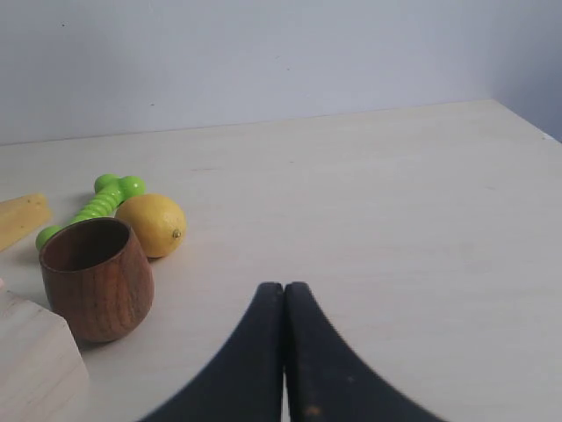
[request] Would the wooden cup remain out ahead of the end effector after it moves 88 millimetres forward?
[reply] yes
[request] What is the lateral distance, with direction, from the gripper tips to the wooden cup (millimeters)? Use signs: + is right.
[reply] -123
